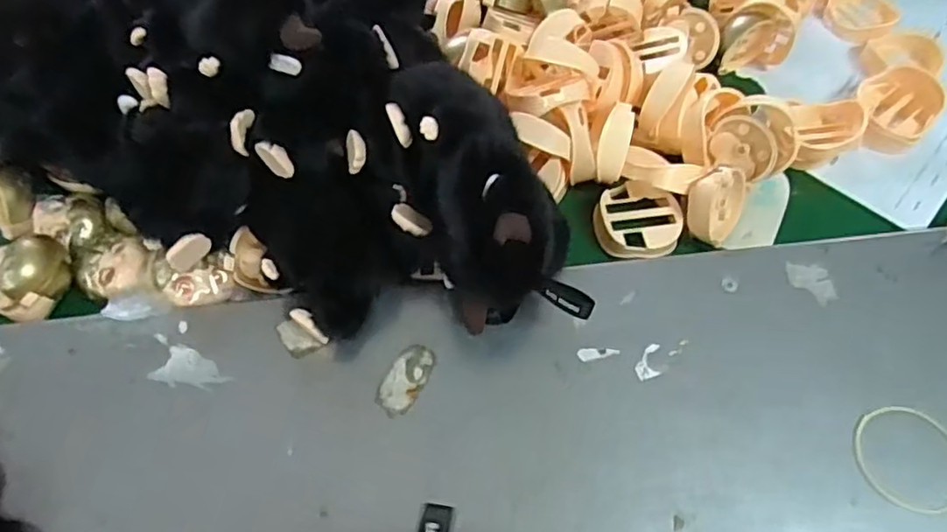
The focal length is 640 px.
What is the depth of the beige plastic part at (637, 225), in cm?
42.7
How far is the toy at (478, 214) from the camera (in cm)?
35.7
